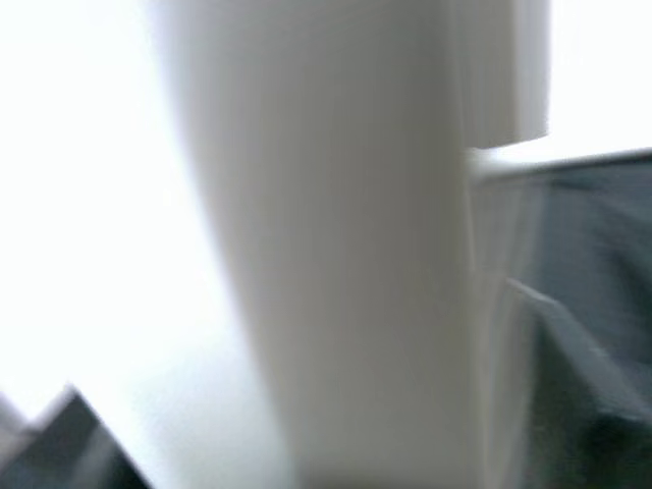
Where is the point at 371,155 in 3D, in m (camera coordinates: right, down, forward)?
(0.006, -0.013, 0.064)

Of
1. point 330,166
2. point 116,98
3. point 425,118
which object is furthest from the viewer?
point 116,98

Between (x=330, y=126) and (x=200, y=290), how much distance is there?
0.180ft

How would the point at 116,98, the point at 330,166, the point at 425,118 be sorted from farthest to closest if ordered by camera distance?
the point at 116,98 > the point at 330,166 > the point at 425,118

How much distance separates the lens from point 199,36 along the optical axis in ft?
0.200

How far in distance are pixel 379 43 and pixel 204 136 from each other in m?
0.053

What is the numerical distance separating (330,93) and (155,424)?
80 millimetres

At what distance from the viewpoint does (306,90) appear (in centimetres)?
6.7

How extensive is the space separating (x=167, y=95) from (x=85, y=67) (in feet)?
0.175

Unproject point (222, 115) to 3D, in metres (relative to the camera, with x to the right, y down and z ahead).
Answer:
(-0.023, -0.027, 0.091)

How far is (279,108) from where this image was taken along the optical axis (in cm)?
7.5

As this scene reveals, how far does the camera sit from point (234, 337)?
0.326 feet

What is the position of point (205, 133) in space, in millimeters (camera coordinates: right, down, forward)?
(-28, -24, 95)

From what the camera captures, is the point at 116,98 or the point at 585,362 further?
the point at 116,98

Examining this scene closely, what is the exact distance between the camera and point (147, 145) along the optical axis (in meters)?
0.107

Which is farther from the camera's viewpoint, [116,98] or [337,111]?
[116,98]

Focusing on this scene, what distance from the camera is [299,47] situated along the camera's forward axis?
6.0 centimetres

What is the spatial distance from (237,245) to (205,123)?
29 millimetres

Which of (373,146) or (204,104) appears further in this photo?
(204,104)

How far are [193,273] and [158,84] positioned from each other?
0.147 ft

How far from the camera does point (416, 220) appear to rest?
68 millimetres

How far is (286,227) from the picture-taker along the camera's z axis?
9.9 centimetres

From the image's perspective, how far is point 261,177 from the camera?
96 millimetres
